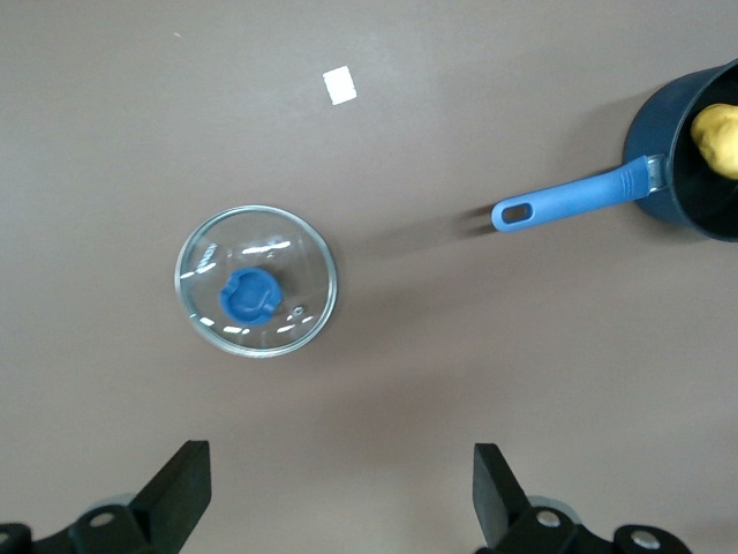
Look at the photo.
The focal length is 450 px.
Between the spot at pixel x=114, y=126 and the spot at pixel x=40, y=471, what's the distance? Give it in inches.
17in.
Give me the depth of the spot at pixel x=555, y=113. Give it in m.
0.46m.
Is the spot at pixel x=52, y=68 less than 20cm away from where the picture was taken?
No.
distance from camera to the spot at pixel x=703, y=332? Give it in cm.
54cm.
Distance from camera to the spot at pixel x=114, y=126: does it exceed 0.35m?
Yes.
